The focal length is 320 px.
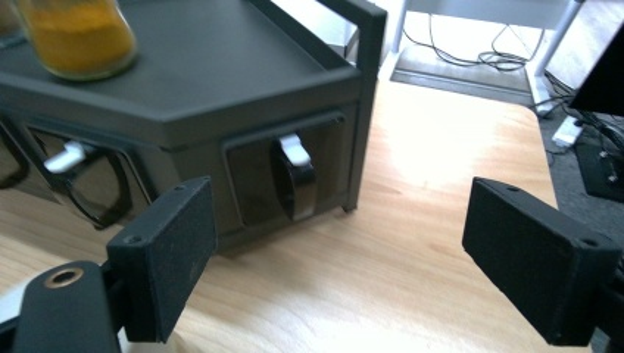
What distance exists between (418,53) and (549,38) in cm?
69.5

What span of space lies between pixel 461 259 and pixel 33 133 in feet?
1.005

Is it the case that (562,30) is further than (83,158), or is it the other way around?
(562,30)

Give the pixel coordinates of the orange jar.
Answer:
[77, 36]

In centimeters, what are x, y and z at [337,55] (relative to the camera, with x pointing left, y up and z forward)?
(-1.8, 8.5, 22.5)

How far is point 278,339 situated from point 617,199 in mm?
1442

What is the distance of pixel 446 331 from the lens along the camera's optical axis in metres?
0.215

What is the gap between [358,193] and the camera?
0.849 ft

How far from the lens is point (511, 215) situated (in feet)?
0.257

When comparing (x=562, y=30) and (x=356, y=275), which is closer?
(x=356, y=275)

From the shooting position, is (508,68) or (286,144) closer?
(286,144)

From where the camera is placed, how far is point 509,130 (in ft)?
1.223

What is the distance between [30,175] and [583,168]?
5.283 ft

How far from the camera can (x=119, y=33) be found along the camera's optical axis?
0.210m

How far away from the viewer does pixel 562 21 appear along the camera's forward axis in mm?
1540

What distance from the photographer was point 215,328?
214 millimetres

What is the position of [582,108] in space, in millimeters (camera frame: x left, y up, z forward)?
(-1059, 267, 1243)

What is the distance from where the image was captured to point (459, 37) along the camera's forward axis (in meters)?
2.133
